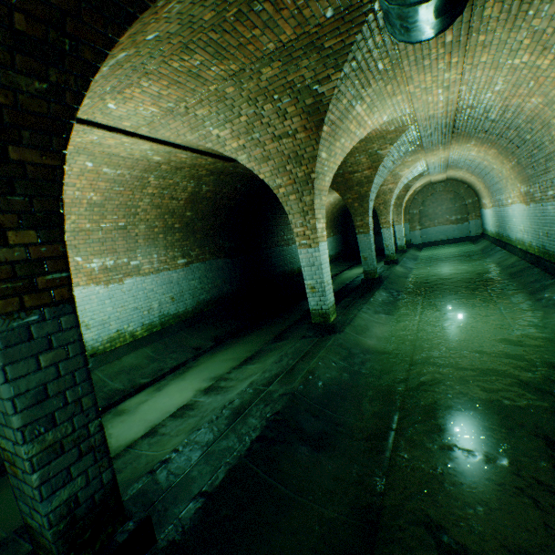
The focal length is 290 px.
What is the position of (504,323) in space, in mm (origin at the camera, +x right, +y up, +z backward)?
(4790, -968, -6207)

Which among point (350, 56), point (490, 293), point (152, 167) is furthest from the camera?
point (490, 293)

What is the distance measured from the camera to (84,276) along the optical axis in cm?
663

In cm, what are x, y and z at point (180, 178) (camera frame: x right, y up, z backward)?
(-258, 265, -778)

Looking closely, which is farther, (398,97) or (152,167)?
(152,167)

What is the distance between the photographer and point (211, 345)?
26.0 feet

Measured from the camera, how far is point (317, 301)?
6.08 meters

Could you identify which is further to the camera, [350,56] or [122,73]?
[350,56]

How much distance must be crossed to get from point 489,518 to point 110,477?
9.72 feet

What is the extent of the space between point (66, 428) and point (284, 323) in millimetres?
7642

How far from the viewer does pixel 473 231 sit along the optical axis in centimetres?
2100

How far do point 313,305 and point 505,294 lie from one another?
537 centimetres

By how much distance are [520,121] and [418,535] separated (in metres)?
8.30

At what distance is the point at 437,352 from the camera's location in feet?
17.8

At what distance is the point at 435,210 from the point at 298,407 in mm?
22860

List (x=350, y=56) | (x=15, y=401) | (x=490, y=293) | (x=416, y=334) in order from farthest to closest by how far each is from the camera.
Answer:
(x=490, y=293), (x=416, y=334), (x=350, y=56), (x=15, y=401)

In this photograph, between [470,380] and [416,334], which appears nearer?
[470,380]

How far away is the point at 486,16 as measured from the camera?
374cm

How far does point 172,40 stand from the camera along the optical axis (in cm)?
312

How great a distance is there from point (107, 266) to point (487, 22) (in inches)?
323

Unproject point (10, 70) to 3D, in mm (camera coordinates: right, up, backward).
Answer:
(-1412, 1092, -1534)

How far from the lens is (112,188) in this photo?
6.57 m

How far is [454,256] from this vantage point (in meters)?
16.8
